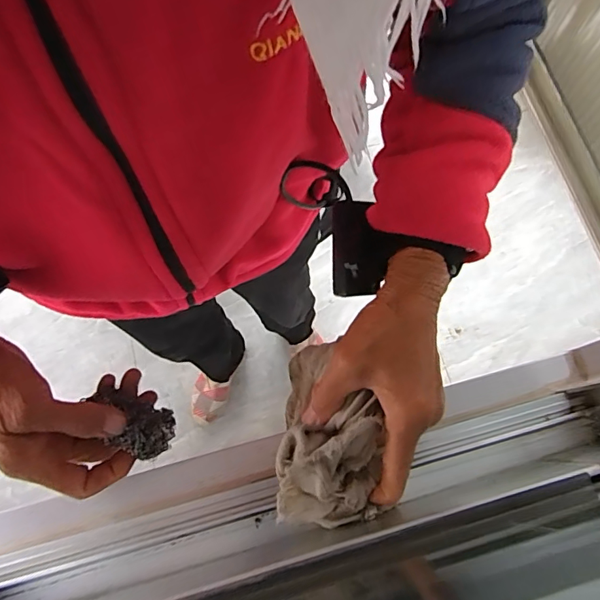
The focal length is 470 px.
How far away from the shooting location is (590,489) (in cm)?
25.9

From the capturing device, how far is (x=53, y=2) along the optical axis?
0.505 ft

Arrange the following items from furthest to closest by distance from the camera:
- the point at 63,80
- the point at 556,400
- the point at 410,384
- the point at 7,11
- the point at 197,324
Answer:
the point at 197,324 > the point at 556,400 > the point at 410,384 > the point at 63,80 > the point at 7,11

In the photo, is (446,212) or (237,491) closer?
(446,212)

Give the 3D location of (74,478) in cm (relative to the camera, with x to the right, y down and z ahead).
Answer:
(-14.4, 11.6, 30.1)

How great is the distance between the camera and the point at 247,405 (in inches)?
47.42

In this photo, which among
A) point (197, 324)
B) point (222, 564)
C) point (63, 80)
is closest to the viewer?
point (63, 80)

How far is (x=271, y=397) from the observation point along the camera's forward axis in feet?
4.168

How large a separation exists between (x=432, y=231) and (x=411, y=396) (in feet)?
0.329

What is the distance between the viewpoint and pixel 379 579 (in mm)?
283

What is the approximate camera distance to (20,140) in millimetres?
201

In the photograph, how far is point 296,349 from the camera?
1.246m

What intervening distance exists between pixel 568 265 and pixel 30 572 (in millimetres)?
1466

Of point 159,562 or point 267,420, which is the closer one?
point 159,562

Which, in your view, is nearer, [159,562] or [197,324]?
[159,562]

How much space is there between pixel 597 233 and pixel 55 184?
153.3 cm

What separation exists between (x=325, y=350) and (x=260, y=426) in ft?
3.308

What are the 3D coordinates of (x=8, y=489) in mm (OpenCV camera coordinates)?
(-760, 501, 1230)

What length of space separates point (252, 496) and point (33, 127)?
257 millimetres

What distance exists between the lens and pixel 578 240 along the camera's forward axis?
1391 mm

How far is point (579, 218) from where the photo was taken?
54.71 inches

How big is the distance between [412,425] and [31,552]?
0.275 metres

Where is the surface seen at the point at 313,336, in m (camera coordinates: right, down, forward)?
(0.039, 0.104, 1.272)
